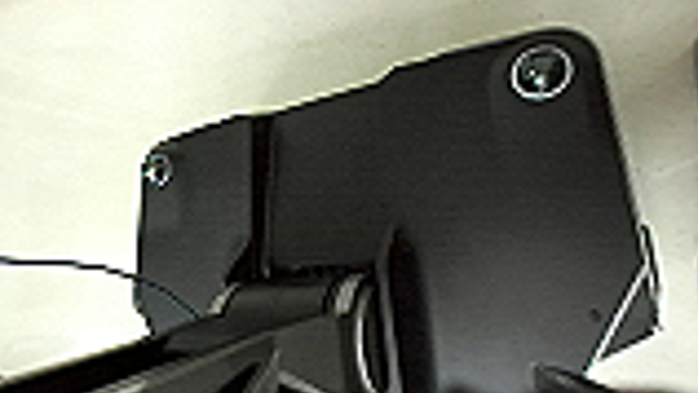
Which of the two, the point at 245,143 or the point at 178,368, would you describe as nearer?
the point at 178,368

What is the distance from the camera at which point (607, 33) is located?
615 millimetres

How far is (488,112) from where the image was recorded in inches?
16.32

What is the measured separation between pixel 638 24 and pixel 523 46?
32.9cm

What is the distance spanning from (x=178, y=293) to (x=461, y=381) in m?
0.40

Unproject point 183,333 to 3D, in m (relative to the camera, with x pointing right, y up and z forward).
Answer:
(-0.142, -0.118, 0.340)

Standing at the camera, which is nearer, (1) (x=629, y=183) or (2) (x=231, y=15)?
(1) (x=629, y=183)

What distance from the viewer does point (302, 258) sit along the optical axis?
516 millimetres

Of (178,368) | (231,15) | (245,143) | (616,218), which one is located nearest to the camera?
(178,368)

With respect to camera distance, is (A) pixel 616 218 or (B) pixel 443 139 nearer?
(A) pixel 616 218

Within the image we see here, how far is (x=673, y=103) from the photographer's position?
0.58 m

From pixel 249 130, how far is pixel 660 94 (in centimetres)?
59.2

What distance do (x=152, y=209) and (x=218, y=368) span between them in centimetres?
45.2

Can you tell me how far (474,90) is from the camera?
1.385 ft

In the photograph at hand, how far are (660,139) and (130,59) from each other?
115.2 cm

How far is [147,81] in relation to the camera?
1.01 meters

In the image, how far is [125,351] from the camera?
287 mm

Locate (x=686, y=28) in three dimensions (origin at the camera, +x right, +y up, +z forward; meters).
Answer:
(0.484, 0.241, 0.577)

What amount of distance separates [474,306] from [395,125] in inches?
8.26

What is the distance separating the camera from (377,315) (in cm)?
38.0

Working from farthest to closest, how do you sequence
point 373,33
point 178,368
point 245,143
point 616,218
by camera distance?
1. point 373,33
2. point 245,143
3. point 616,218
4. point 178,368

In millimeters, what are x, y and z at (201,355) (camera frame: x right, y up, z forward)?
(-90, -97, 242)

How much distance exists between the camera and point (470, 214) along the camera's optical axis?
40.6cm
